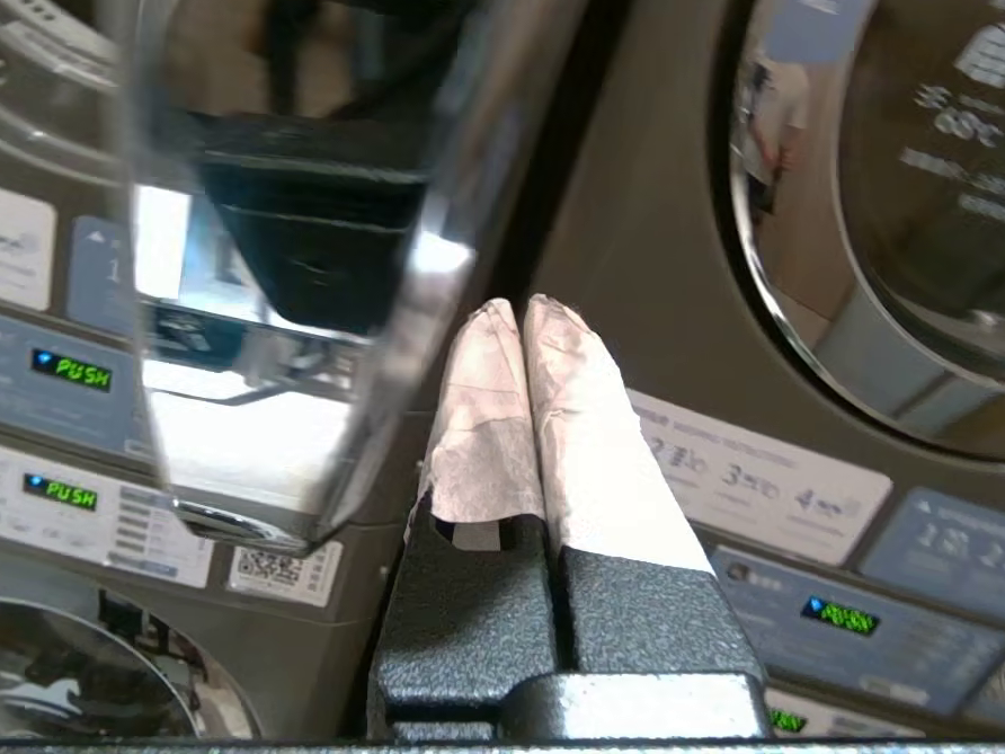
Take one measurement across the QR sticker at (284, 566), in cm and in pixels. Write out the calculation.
Physical span ≈ 10.3 cm
Opposite edges: (233, 557), (335, 575)
Span in the image = √((335 − 233)² + (575 − 557)²) = 104 px
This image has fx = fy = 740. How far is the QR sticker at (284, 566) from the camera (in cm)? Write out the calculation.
Depth = focal length × physical span / span in the image = 740 × 10.3 / 104 = 73.3 cm
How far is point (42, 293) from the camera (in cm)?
61.2
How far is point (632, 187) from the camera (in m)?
0.552
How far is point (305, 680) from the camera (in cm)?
80.5
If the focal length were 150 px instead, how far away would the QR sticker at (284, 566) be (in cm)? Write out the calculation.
Depth = focal length × physical span / span in the image = 150 × 10.3 / 104 = 14.9 cm
